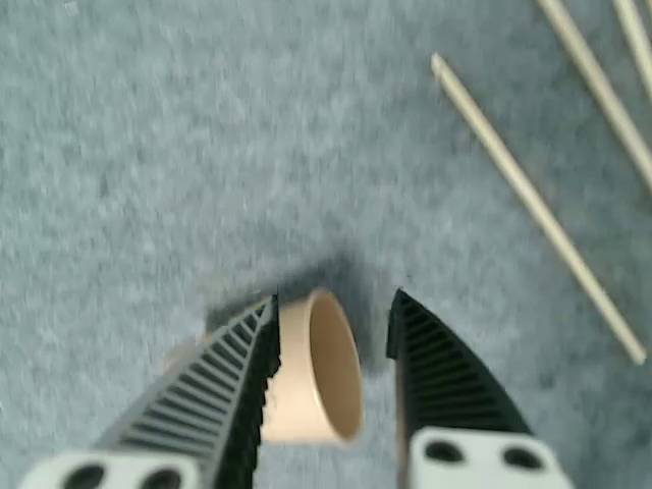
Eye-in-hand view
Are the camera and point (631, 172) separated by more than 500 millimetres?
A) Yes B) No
B
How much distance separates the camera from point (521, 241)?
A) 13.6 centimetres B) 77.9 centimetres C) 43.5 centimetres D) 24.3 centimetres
D
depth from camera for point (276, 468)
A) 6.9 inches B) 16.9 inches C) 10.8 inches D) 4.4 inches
C
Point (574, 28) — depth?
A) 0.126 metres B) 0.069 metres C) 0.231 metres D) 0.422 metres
C
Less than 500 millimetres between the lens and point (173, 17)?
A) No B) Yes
B
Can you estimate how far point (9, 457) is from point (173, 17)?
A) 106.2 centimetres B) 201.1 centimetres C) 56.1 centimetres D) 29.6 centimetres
D
